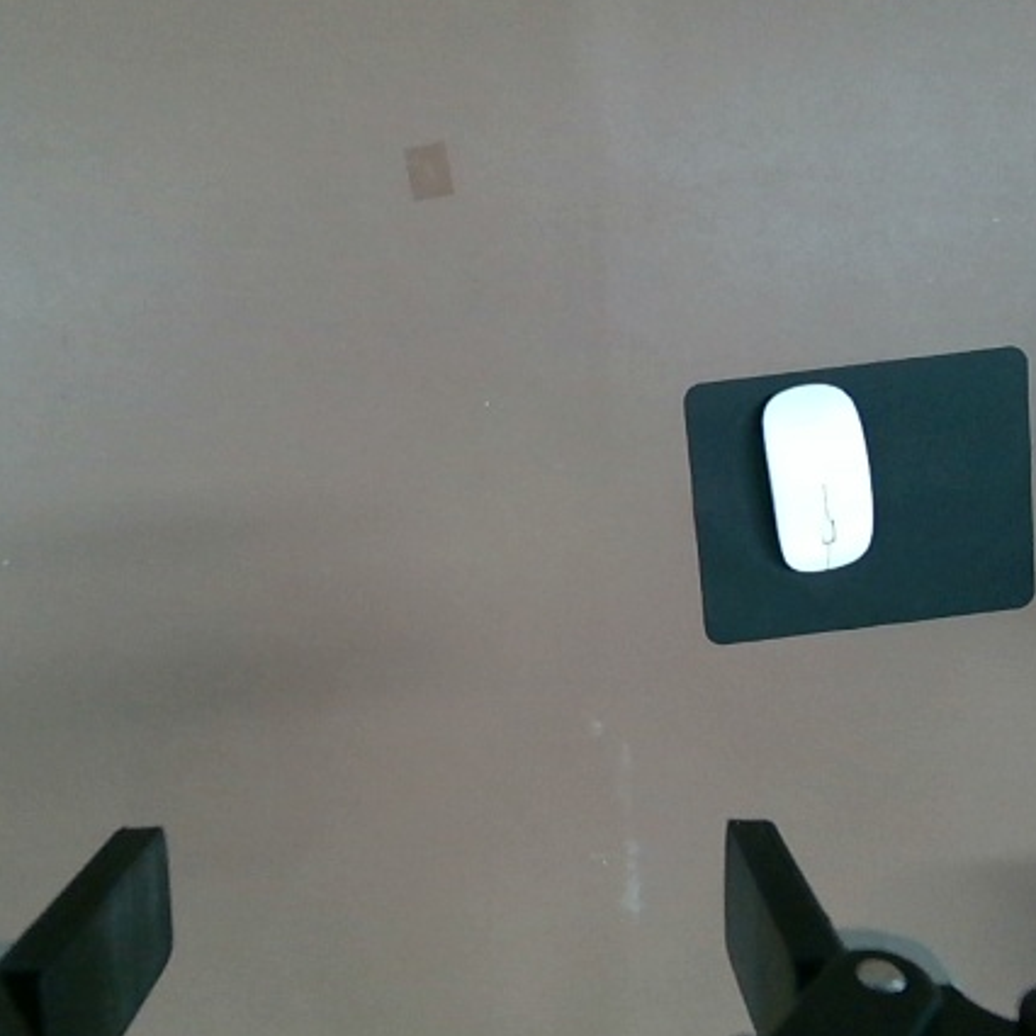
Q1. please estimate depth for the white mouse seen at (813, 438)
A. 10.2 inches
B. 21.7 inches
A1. B

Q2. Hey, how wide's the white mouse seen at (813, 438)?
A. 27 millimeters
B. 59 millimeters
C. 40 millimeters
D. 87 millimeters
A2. B

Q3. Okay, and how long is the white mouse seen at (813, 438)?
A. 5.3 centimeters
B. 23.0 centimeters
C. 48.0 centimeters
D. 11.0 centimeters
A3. D

